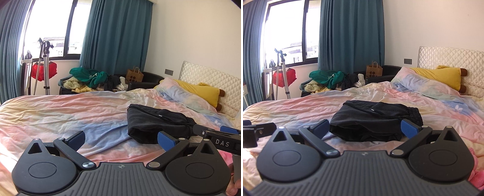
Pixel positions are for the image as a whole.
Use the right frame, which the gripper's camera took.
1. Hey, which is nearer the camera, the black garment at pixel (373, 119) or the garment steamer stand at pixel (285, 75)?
black garment
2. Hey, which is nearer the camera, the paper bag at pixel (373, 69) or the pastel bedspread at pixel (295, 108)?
pastel bedspread
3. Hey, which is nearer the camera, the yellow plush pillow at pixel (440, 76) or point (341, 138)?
point (341, 138)
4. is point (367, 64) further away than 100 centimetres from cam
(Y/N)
Y
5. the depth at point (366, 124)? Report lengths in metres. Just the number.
0.372
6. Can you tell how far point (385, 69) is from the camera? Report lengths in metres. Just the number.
2.046
